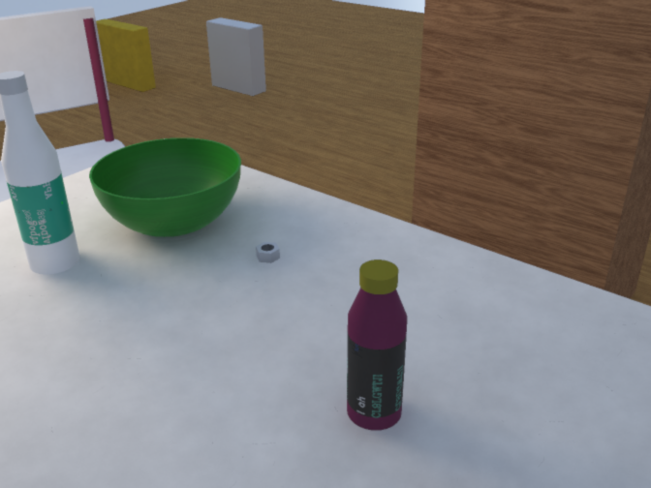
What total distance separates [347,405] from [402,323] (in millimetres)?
106

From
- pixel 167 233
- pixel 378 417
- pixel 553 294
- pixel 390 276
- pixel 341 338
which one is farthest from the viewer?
pixel 167 233

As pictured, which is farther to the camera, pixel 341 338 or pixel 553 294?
pixel 553 294

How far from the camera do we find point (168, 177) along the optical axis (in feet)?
3.18

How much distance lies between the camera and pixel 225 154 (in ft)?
3.08

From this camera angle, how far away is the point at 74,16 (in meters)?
1.88

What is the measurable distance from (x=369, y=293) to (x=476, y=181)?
4.770 ft

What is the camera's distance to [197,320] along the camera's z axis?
731mm

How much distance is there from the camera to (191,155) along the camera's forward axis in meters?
0.97

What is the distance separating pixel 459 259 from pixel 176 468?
16.70 inches

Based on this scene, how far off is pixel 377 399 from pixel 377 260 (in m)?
0.12

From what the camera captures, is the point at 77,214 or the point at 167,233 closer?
the point at 167,233

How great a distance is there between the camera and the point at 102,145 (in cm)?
204.2

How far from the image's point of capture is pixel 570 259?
1.84 m

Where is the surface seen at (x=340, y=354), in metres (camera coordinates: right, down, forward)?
(0.015, 0.108, 0.680)

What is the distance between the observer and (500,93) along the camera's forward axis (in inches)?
69.89

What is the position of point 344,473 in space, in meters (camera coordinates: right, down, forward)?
(0.015, 0.183, 0.553)
